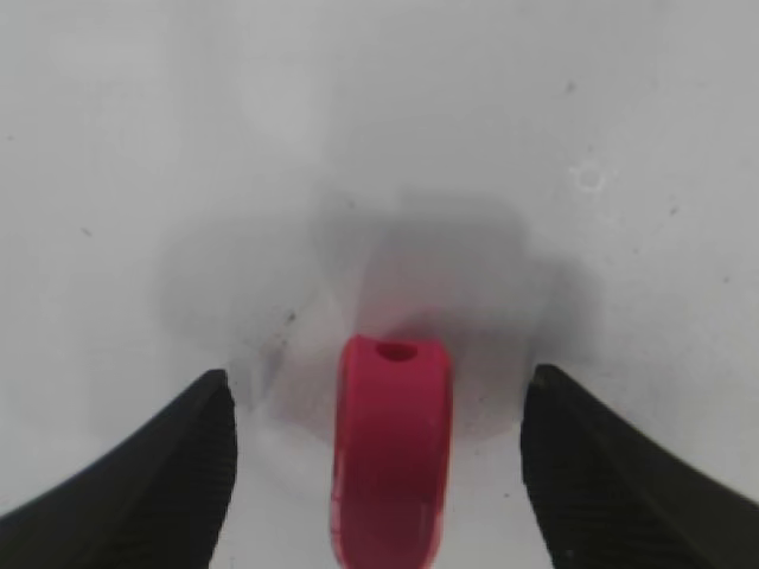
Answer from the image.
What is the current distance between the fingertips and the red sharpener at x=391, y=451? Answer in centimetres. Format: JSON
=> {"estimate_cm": 2.5}
